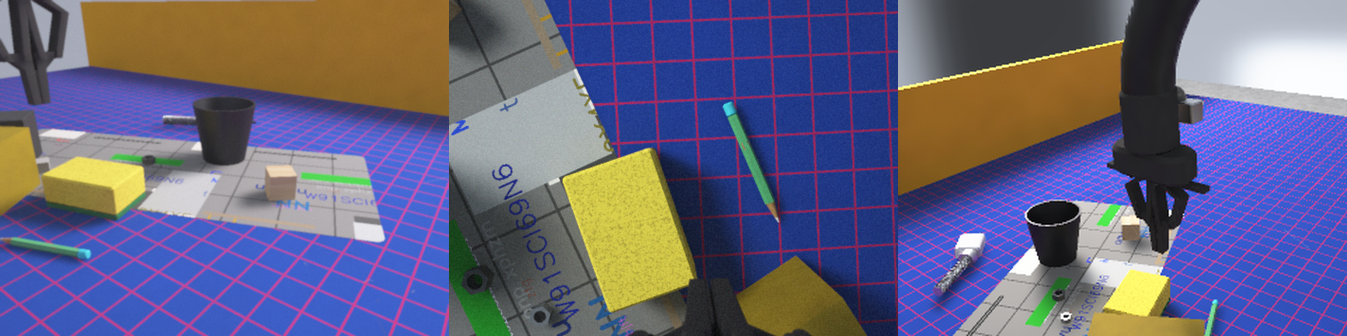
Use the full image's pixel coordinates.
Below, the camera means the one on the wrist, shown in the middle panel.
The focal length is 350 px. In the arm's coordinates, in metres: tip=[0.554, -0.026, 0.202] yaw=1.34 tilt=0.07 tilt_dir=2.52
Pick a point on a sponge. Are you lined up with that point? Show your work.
Sponge: at (631, 229)
Where the gripper would land: (692, 224)
Error right in the picture ≈ -0.038 m
Error up in the picture ≈ 0.006 m
Picture right, in the arm's axes = (cos(yaw), sin(yaw)) = (cos(1.34), sin(1.34)) = (0.229, 0.973)
Picture up, in the arm's axes = (-sin(yaw), cos(yaw)) = (-0.973, 0.229)
Move = error right × picture right + error up × picture up = -0.038 × (0.229, 0.973) + 0.006 × (-0.973, 0.229) = (-0.015, -0.036) m
New position = tip + move = (0.554, -0.026) + (-0.015, -0.036) = (0.539, -0.062) m
Length of the move = √((-0.015)² + (-0.036)²) = 0.039 m
Lined up (within 0.02 m)? 0.039 ≥ 0.02, so no
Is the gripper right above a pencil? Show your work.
Pencil: at (750, 157)
Where the gripper would land: (692, 224)
Error right in the picture ≈ 0.040 m
Error up in the picture ≈ 0.048 m
Picture right, in the arm's axes = (cos(yaw), sin(yaw)) = (cos(1.34), sin(1.34)) = (0.229, 0.973)
Picture up, in the arm's axes = (-sin(yaw), cos(yaw)) = (-0.973, 0.229)
Move = error right × picture right + error up × picture up = 0.040 × (0.229, 0.973) + 0.048 × (-0.973, 0.229) = (-0.038, 0.050) m
New position = tip + move = (0.554, -0.026) + (-0.038, 0.050) = (0.516, 0.024) m
Length of the move = √((-0.038)² + 0.050²) = 0.063 m
Lined up (within 0.02 m)? 0.063 ≥ 0.02, so no
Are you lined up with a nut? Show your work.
Nut: at (537, 318)
Where the gripper would land: (692, 224)
Error right in the picture ≈ -0.107 m
Error up in the picture ≈ -0.063 m
Picture right, in the arm's axes = (cos(yaw), sin(yaw)) = (cos(1.34), sin(1.34)) = (0.229, 0.973)
Picture up, in the arm's axes = (-sin(yaw), cos(yaw)) = (-0.973, 0.229)
Move = error right × picture right + error up × picture up = -0.107 × (0.229, 0.973) + (-0.063) × (-0.973, 0.229) = (0.037, -0.119) m
New position = tip + move = (0.554, -0.026) + (0.037, -0.119) = (0.591, -0.145) m
Length of the move = √(0.037² + (-0.119)²) = 0.125 m
Lined up (within 0.02 m)? 0.125 ≥ 0.02, so no
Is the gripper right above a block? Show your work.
Block: at (811, 311)
Where the gripper would land: (692, 224)
Error right in the picture ≈ 0.060 m
Error up in the picture ≈ -0.032 m
Picture right, in the arm's axes = (cos(yaw), sin(yaw)) = (cos(1.34), sin(1.34)) = (0.229, 0.973)
Picture up, in the arm's axes = (-sin(yaw), cos(yaw)) = (-0.973, 0.229)
Move = error right × picture right + error up × picture up = 0.060 × (0.229, 0.973) + (-0.032) × (-0.973, 0.229) = (0.045, 0.051) m
New position = tip + move = (0.554, -0.026) + (0.045, 0.051) = (0.599, 0.025) m
Length of the move = √(0.045² + 0.051²) = 0.068 m
Lined up (within 0.02 m)? 0.068 ≥ 0.02, so no
